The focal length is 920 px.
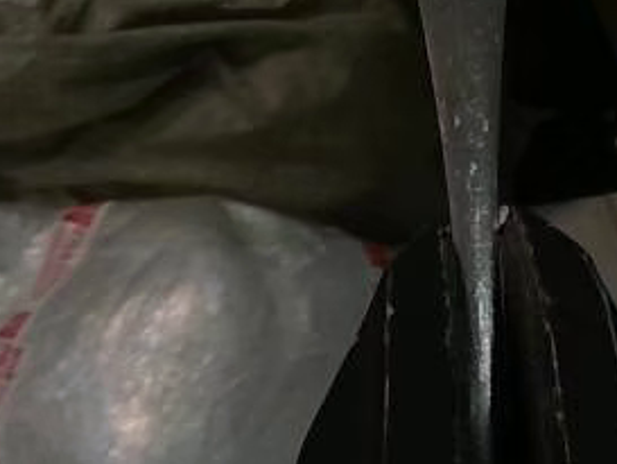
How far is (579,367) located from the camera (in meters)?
0.08

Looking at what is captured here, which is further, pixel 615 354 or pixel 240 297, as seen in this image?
pixel 240 297

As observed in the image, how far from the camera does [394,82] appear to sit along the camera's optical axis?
771 mm

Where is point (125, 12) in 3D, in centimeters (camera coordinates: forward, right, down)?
(70.3, -13.7, -16.6)

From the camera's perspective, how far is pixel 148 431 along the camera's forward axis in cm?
66.0

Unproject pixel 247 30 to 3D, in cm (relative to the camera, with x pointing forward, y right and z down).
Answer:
(71.4, -4.7, -15.6)

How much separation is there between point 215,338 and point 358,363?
0.59 meters

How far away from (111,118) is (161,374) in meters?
0.21

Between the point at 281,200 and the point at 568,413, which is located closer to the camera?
the point at 568,413

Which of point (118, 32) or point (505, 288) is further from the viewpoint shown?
point (118, 32)

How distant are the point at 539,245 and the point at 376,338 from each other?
19 millimetres

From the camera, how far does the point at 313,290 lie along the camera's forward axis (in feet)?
2.41

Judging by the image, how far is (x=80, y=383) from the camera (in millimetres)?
684

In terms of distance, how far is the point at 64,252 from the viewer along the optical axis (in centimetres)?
76.9

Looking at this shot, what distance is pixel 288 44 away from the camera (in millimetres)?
730

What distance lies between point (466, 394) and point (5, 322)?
717 millimetres

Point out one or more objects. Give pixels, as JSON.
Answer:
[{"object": "clear plastic bag", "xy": [82, 374]}]

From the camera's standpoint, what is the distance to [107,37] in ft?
2.27
